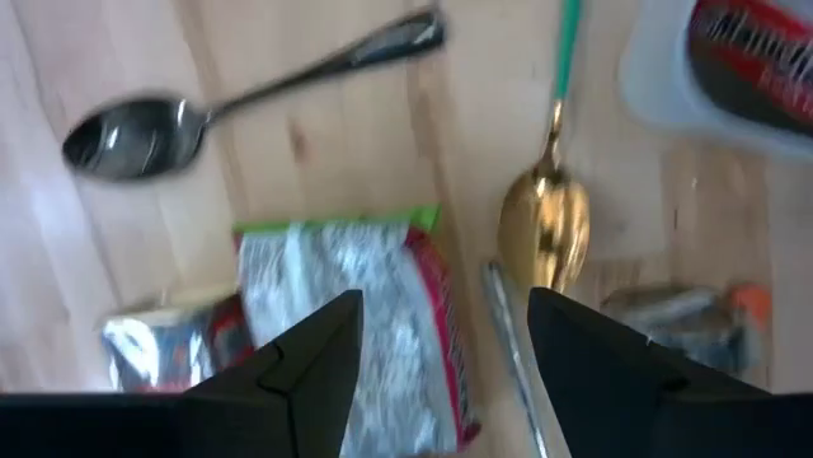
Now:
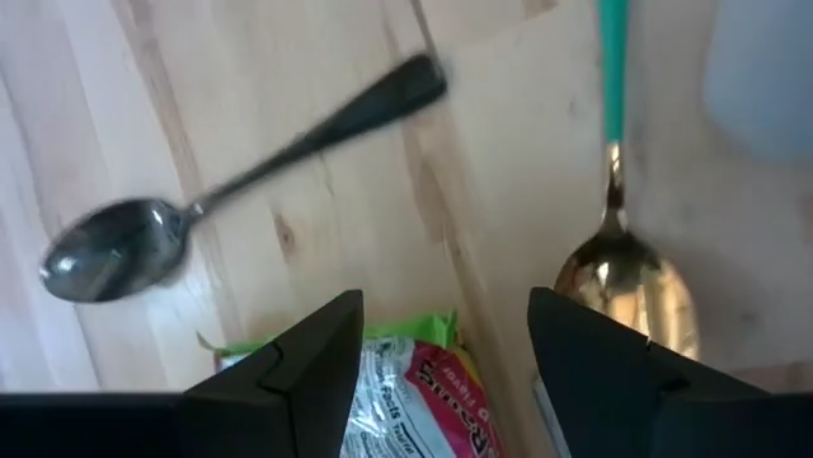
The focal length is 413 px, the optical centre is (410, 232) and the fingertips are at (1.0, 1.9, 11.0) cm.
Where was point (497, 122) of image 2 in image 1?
[479, 74]
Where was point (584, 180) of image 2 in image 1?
[535, 124]
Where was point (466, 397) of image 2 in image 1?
[437, 272]
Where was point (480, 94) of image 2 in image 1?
[470, 51]
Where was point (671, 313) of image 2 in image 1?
[576, 220]
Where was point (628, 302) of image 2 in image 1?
[552, 210]
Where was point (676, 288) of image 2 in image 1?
[582, 203]
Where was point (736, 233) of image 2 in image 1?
[622, 171]
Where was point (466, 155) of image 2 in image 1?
[454, 97]
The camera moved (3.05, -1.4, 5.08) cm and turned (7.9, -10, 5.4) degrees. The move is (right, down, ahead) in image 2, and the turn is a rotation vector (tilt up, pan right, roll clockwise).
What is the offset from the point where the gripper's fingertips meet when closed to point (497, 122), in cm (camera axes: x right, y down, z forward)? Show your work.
Same point in image 1: (479, 74)
Lens distortion: small
Corrected for the turn = (479, 74) rotated by (-7.9, 10, -5.4) degrees = (538, 122)
Shift in x = 538 - 497 = 41 px
Pixels from centre = 538 - 410 = 128 px
Depth = (focal length * move right - pixels from centre * move ahead) / shift = (413 * 3.05 - 128 * 5.08) / 41 = (1259.65 - 650.24) / 41 = 609.41 / 41 = 14.9 cm
Right of the camera = (x - centre x) * depth / focal length = (497 - 410) * 14.9 / 413 = 3.1 cm
Down from the camera = (y - centre y) * depth / focal length = (122 - 232) * 14.9 / 413 = -4.0 cm
Offset = (right, down, depth) - fingertips = (3.1, -4.0, 14.9) - (1.0, 1.9, 11.0) = (2.1, -5.9, 3.9) cm
If I closed now, would that point be between the fingertips? no
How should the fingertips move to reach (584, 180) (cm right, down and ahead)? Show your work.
Same point in image 1: (535, 124)
Lens distortion: small
Corrected for the turn = (535, 124) rotated by (-7.9, 10, -5.4) degrees = (605, 163)
Shift in x = 605 - 584 = 21 px
Pixels from centre = 605 - 410 = 195 px
Depth = (focal length * move right - pixels from centre * move ahead) / shift = (413 * 3.05 - 195 * 5.08) / 21 = (1259.65 - 990.6) / 21 = 269.05 / 21 = 12.8 cm
Right of the camera = (x - centre x) * depth / focal length = (584 - 410) * 12.8 / 413 = 5.4 cm
Down from the camera = (y - centre y) * depth / focal length = (180 - 232) * 12.8 / 413 = -1.6 cm
Offset = (right, down, depth) - fingertips = (5.4, -1.6, 12.8) - (1.0, 1.9, 11.0) = (4.4, -3.5, 1.8) cm
If I closed now, would that point be between the fingertips? no
